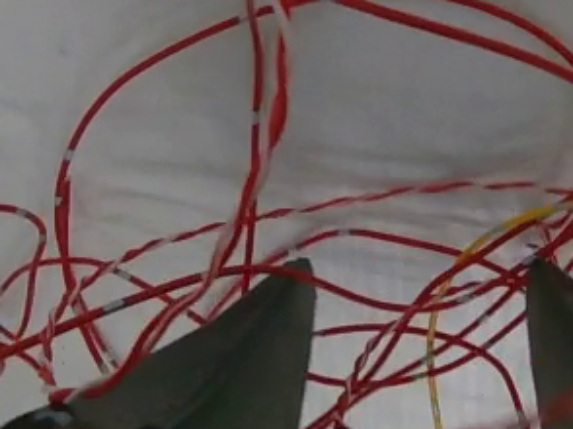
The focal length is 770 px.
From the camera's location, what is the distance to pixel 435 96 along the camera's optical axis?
0.137 m

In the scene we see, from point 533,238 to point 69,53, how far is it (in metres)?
0.098

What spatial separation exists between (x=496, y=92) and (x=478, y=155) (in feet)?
0.045

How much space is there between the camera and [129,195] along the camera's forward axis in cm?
17.2

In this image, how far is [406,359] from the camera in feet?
0.587

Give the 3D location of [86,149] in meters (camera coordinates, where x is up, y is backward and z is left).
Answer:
(0.014, -0.168, 0.042)

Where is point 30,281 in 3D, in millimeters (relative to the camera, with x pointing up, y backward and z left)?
(-16, -197, 62)

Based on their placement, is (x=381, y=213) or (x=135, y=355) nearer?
(x=381, y=213)

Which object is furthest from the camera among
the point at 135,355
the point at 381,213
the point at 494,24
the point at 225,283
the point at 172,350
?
the point at 135,355

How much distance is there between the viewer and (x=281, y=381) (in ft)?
0.391

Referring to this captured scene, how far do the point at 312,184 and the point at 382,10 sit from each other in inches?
1.60

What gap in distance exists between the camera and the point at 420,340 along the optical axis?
0.174 meters

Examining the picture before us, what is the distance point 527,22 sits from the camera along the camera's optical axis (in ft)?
0.408

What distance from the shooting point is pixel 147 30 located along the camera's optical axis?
0.483 feet

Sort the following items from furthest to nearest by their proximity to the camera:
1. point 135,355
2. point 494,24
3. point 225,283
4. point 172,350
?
1. point 135,355
2. point 225,283
3. point 494,24
4. point 172,350

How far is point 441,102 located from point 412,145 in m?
0.011

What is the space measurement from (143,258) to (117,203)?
1.5cm

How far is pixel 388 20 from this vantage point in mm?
132

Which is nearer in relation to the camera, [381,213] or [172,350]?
[172,350]

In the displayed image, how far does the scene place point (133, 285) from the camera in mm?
188

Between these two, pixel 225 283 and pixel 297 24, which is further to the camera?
pixel 225 283

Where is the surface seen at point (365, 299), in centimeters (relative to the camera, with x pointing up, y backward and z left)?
(-1.9, -17.1, -1.7)

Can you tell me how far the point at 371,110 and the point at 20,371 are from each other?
0.130 m
